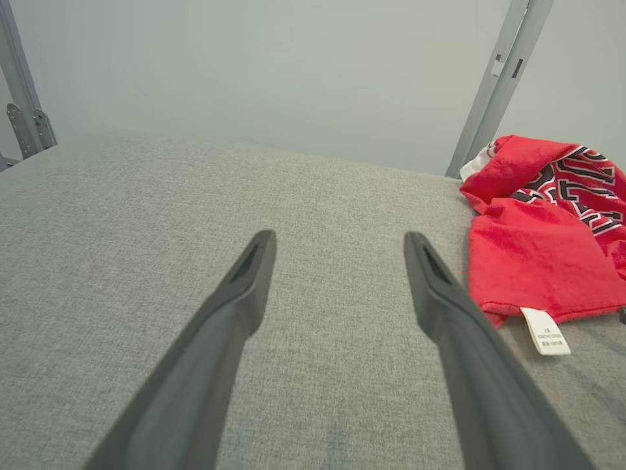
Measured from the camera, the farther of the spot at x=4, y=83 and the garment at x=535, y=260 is the spot at x=4, y=83.
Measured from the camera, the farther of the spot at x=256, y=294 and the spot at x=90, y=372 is the spot at x=90, y=372.
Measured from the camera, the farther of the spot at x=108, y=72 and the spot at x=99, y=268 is the spot at x=108, y=72.
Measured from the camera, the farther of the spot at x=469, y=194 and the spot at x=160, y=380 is the spot at x=469, y=194.
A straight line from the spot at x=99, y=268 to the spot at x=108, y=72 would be 64.1 centimetres long.
